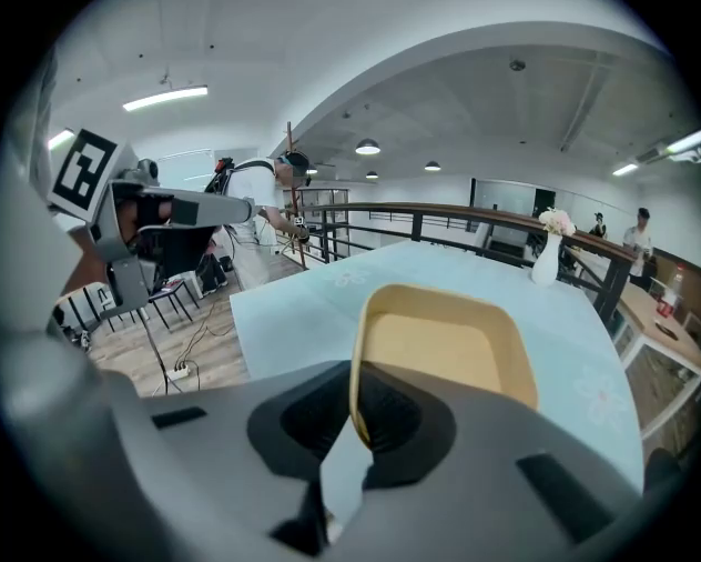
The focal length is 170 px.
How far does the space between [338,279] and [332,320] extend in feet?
0.693

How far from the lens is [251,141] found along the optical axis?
254.9 centimetres

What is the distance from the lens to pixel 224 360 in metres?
1.064

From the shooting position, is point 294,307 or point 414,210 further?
point 414,210

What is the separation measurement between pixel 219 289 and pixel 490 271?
117.87 inches

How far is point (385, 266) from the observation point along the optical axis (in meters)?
0.644

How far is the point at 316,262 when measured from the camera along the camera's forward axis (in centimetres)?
275.2

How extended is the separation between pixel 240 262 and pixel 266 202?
0.449 m

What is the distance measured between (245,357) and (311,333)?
0.132 m

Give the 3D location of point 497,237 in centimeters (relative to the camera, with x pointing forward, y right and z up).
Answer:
(426.4, 476.5, 142.6)

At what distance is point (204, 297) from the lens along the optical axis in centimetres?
194.9

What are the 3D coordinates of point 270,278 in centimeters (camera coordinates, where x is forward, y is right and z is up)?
(119.1, -60.3, 2.0)

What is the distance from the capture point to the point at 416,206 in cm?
104.1

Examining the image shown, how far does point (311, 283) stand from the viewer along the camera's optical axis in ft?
1.737

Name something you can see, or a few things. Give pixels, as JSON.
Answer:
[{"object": "white vase", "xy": [546, 260]}, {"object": "container", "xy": [449, 354]}]

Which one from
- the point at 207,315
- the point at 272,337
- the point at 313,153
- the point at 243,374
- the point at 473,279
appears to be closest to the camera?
the point at 272,337

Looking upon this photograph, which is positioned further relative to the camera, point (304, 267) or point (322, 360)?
point (304, 267)

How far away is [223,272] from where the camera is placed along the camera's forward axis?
7.083 ft
